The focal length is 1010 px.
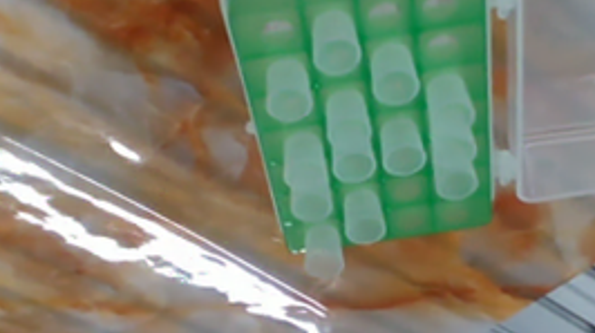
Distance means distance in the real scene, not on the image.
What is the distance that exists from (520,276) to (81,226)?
0.279m

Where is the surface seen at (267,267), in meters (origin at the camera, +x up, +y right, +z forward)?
(-0.063, -0.019, 0.628)

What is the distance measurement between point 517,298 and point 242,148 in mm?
229

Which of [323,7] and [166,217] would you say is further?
[166,217]

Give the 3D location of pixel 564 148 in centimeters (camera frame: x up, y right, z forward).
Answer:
(0.7, 11.1, 41.6)

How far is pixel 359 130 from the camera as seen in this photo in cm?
35.1

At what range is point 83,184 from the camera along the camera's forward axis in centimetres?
56.9

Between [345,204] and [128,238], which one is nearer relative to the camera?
[345,204]

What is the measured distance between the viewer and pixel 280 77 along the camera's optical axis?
0.342 meters

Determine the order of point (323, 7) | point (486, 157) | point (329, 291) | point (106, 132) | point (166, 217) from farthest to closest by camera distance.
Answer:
1. point (329, 291)
2. point (166, 217)
3. point (106, 132)
4. point (486, 157)
5. point (323, 7)

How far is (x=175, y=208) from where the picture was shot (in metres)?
0.588

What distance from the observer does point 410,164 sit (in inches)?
14.27

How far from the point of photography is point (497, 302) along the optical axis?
66.8 cm

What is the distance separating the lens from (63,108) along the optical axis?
0.529m

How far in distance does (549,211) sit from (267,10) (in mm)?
330

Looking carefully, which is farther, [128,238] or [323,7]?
[128,238]

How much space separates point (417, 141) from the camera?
356 millimetres

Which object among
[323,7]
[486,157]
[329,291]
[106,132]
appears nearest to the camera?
[323,7]

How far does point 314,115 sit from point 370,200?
0.145ft

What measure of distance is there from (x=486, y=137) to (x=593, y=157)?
3.08 inches

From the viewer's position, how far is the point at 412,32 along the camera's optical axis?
1.098 ft

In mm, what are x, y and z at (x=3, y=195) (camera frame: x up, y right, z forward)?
(-17, -165, 572)

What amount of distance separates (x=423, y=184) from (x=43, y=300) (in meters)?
0.340
